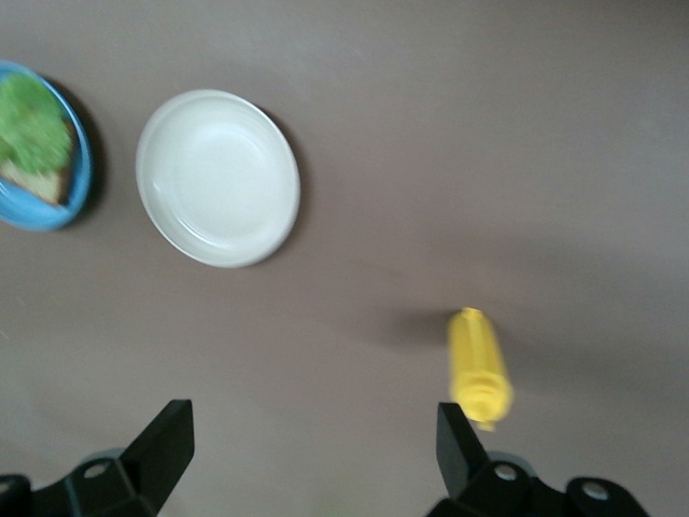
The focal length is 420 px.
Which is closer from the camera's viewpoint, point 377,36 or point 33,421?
point 377,36

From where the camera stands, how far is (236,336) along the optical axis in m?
0.56

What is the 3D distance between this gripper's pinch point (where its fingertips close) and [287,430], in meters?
0.47

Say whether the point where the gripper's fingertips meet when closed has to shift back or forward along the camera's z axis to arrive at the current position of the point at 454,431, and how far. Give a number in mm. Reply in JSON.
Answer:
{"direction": "back", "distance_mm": 38}

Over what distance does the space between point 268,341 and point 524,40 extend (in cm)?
45.3

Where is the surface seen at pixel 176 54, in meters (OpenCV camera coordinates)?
(-0.195, -0.235, 0.471)

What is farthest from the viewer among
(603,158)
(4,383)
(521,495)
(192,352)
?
(4,383)

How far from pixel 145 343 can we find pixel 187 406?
1.669 feet

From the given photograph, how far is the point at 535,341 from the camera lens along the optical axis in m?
0.48

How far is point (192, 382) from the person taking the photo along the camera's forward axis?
599mm

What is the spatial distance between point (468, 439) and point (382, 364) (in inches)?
16.52

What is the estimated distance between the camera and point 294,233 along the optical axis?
505 millimetres

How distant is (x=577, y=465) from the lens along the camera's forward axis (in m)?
0.51

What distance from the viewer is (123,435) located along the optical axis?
656mm

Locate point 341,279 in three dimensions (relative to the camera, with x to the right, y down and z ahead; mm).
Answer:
(-7, 24, 510)

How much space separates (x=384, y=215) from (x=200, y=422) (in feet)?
1.37

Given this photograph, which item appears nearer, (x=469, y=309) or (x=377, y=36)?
(x=377, y=36)

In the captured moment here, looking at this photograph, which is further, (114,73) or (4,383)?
(4,383)

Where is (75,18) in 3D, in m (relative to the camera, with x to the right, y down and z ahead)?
(-0.316, -0.281, 0.482)

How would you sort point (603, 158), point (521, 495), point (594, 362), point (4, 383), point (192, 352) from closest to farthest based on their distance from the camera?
point (521, 495)
point (603, 158)
point (594, 362)
point (192, 352)
point (4, 383)

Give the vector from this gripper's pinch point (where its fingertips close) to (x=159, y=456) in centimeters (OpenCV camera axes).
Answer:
(-4.5, -0.2, -4.2)

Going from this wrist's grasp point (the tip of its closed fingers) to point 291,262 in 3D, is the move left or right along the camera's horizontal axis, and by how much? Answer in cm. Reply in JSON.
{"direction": "left", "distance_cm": 5.8}

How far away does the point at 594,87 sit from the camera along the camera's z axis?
1.318 feet

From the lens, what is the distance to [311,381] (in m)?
0.56

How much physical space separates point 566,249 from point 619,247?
0.171 ft

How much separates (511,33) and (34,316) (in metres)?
0.73

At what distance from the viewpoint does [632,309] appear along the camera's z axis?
1.481 ft
